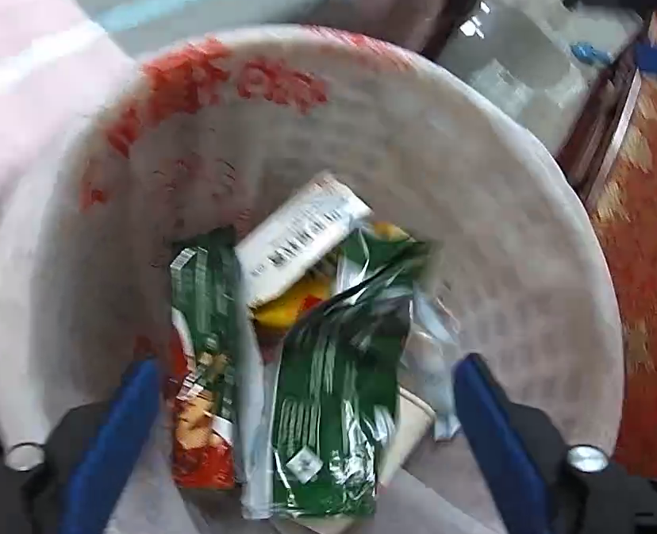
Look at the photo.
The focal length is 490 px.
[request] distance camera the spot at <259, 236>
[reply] 28.9 cm
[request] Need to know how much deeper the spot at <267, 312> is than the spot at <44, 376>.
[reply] 13.2 cm
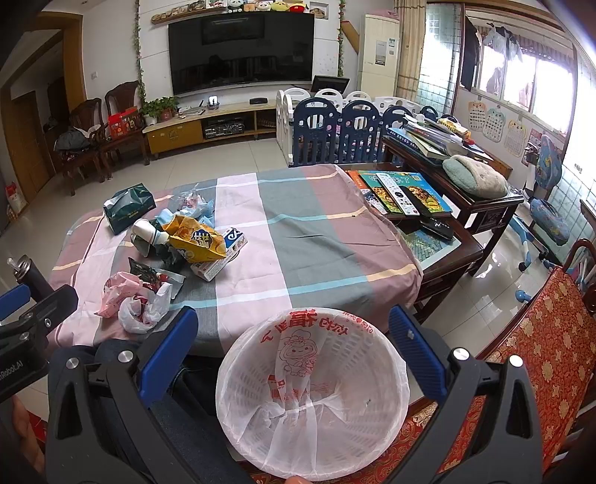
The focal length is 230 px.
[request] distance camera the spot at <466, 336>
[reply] 74.4 cm
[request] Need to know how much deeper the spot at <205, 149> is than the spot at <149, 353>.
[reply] 216.2 cm
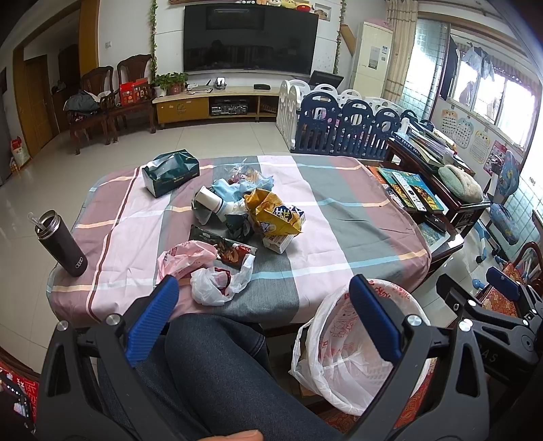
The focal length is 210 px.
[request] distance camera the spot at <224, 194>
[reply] 49.8 cm
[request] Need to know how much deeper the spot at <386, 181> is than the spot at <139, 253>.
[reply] 25.5 cm
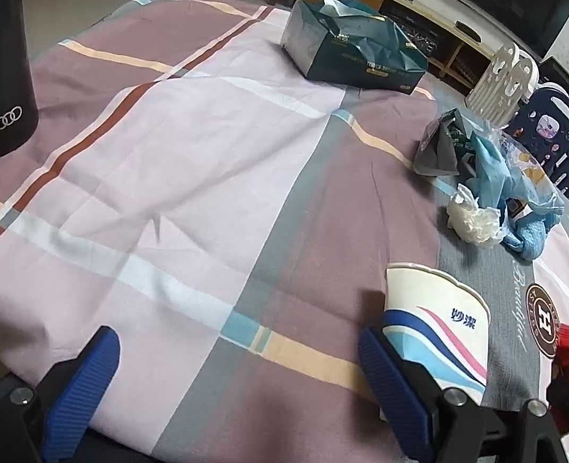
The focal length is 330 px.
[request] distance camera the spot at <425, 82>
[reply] 44.2 cm
